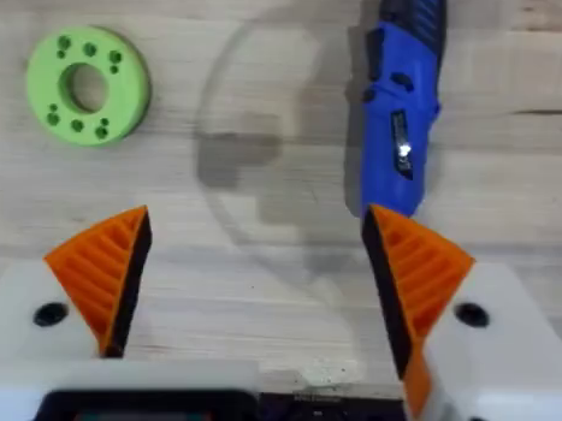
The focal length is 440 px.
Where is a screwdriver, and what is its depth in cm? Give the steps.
Pixel: (400, 102)
Edges: (362, 100), (439, 106)
Size in the image = sqrt((439 - 362)**2 + (106 - 100)**2) = 77 px
Actual size ~ 5.3 cm
Distance = focal length * actual size / size in the image = 440 * 5.3 / 77 = 30.3 cm
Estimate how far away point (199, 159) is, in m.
0.36
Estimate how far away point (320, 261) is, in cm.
38.5
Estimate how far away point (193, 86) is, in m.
0.35
